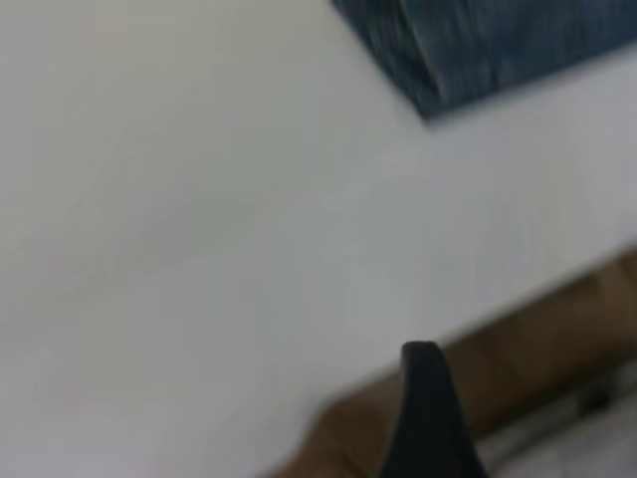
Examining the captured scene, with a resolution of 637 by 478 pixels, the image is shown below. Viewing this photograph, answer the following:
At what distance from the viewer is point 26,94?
1.787ft

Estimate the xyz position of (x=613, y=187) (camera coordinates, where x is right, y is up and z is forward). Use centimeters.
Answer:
(21.9, 4.4, 46.9)

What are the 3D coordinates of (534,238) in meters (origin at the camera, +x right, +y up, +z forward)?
(0.158, 0.005, 0.463)

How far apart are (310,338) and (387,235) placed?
0.325 feet

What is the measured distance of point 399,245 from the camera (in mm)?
471

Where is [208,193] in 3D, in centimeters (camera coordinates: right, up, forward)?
(-9.6, 4.3, 50.2)

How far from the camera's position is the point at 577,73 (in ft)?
1.627

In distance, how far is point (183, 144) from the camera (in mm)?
515

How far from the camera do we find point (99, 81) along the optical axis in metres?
0.542

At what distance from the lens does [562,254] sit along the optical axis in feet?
1.504

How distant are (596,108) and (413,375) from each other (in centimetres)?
44.7

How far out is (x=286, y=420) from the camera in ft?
1.436

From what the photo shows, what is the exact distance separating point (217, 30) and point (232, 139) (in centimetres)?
10.9

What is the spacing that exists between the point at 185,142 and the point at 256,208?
0.285 feet

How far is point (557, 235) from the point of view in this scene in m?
0.462

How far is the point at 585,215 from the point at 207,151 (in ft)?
0.999

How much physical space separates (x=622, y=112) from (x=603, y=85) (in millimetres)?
27

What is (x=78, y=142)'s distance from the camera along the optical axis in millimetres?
525
